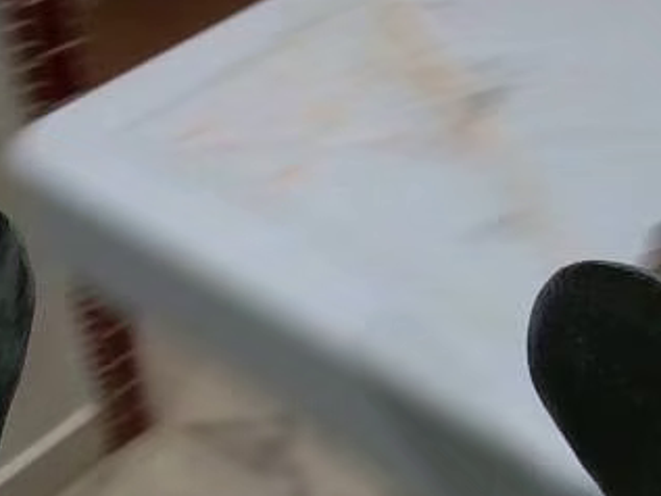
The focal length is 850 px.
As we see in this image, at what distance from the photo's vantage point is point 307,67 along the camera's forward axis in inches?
12.43

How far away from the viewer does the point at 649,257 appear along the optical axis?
0.232 meters

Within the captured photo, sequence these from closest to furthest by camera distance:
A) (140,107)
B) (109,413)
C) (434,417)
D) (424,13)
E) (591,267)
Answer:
(591,267), (434,417), (140,107), (424,13), (109,413)

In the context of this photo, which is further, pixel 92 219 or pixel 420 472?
pixel 92 219

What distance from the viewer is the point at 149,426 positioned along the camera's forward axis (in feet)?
3.361

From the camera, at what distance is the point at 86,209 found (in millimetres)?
251

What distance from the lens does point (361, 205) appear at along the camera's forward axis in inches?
9.88

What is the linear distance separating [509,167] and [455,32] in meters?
0.095

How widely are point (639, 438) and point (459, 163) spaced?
18.6 cm

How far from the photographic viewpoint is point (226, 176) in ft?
0.859

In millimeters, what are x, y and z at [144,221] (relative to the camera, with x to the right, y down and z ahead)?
(-54, -7, 243)

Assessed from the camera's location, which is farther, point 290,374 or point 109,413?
point 109,413

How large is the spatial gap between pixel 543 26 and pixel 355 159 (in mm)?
123

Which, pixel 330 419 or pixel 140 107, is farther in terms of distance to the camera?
pixel 140 107

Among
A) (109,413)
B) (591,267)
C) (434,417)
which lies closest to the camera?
(591,267)

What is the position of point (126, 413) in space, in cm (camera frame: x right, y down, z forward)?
(-24.0, 19.5, 97.3)

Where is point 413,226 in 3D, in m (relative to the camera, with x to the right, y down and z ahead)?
(0.023, -0.006, 0.243)

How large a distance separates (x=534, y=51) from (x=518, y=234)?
4.47 inches

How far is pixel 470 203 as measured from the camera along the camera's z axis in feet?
0.827

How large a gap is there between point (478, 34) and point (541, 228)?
4.84 inches

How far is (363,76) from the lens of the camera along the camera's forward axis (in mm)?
312

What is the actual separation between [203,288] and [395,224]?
5.8 cm

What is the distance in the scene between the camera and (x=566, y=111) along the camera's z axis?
29.2 cm
